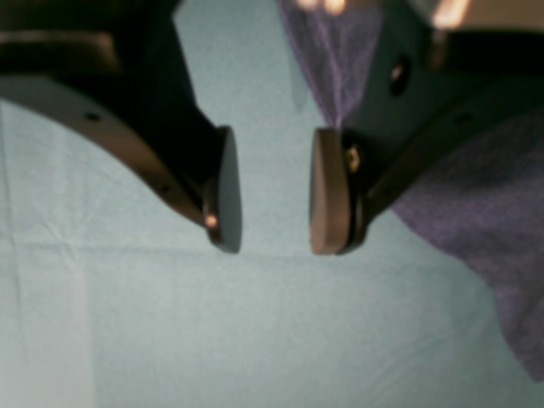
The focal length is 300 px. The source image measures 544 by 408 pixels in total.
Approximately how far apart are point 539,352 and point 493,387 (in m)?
0.04

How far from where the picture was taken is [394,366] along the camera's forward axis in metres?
0.22

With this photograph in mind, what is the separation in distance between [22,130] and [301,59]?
0.23m

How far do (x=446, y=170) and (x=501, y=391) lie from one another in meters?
0.16

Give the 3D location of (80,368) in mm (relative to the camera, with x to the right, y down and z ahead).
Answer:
(-171, 147, 277)

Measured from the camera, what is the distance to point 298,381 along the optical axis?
0.24 m

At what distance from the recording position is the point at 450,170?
0.19 meters

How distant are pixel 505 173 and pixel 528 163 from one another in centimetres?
1.3

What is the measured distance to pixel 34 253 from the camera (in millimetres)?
265

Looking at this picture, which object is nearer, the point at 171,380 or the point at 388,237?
the point at 388,237

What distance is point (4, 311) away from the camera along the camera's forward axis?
28.3cm

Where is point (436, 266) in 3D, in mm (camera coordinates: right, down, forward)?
(112, 43, 206)

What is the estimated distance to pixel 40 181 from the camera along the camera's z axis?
0.830 ft

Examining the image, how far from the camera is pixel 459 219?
0.20 meters

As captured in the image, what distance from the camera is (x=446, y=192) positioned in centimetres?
19.6

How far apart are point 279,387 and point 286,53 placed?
0.820ft

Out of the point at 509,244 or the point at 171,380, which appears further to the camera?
the point at 171,380

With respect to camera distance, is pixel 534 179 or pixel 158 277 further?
pixel 158 277

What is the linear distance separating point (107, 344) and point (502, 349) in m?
0.31

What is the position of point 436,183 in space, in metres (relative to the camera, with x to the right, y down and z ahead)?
(0.107, -0.013, 0.196)

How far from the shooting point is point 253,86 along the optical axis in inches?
8.22
